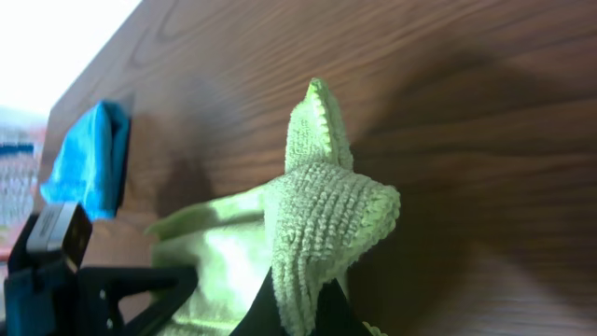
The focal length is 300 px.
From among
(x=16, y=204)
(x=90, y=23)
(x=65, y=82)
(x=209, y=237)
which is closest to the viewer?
(x=209, y=237)

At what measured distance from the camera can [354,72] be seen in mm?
180

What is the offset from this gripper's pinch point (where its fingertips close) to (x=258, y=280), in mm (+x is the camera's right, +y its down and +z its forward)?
(-22, 35, 91)

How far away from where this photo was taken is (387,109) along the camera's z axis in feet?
0.53

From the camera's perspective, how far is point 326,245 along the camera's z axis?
0.235 feet

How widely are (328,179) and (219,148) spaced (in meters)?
0.19

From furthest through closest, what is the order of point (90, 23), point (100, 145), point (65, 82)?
point (65, 82) → point (90, 23) → point (100, 145)

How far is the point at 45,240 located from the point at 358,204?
0.25 meters

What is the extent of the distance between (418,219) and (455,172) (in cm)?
2.8

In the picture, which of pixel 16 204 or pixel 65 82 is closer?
pixel 65 82

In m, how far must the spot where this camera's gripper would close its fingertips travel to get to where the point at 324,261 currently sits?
0.03

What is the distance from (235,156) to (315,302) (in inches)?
7.44

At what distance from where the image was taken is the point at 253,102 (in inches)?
9.37

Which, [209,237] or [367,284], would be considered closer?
[367,284]

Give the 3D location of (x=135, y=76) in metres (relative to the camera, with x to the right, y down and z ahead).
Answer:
(-0.220, -0.125, 0.414)

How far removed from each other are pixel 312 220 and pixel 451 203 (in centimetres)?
8.9

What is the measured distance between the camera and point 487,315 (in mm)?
121

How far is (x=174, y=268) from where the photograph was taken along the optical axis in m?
0.23

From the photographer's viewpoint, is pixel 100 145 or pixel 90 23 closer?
pixel 100 145

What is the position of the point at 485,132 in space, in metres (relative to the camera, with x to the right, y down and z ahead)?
(0.083, -0.015, 0.131)

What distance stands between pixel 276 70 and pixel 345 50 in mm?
60

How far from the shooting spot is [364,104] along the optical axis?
0.565 ft

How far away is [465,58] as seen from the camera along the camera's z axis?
0.14m

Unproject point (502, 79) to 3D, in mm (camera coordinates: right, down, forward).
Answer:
(89, -37, 129)

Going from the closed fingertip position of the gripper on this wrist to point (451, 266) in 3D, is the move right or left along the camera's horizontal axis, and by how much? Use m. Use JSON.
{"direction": "right", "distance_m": 0.068}

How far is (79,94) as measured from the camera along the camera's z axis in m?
0.60

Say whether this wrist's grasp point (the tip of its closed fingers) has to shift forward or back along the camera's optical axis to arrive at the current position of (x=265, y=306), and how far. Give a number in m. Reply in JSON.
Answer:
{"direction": "back", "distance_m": 0.032}
